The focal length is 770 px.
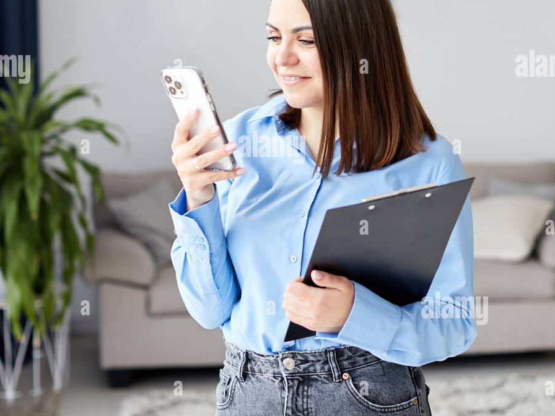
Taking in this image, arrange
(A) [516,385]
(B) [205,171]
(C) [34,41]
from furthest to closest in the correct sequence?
(C) [34,41] → (A) [516,385] → (B) [205,171]

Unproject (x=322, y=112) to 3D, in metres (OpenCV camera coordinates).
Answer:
(0.06, -0.12, 0.95)

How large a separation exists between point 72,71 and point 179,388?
1.61 metres

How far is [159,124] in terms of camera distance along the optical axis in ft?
12.0

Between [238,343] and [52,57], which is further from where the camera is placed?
[52,57]

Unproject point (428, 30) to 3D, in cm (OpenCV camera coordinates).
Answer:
(74, -87, 372)

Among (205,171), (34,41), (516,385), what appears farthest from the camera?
(34,41)

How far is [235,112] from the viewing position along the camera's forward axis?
3.68 metres

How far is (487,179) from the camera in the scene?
3.56 metres

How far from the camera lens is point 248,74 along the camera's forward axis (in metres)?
3.67

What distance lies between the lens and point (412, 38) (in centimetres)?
373

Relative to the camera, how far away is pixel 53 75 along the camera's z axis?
8.76ft

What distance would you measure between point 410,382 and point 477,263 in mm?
2321

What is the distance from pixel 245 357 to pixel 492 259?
2409 millimetres

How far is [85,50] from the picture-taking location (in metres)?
3.62

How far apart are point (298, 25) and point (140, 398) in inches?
87.2

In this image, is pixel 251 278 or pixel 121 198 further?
pixel 121 198

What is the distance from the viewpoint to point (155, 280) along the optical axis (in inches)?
116

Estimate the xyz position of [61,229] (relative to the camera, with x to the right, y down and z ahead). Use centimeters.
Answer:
(-73, 7, 259)

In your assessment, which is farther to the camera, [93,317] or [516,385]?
[93,317]

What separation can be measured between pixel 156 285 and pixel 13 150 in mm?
738

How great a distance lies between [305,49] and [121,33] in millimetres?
2914

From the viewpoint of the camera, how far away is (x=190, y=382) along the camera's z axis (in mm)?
3022
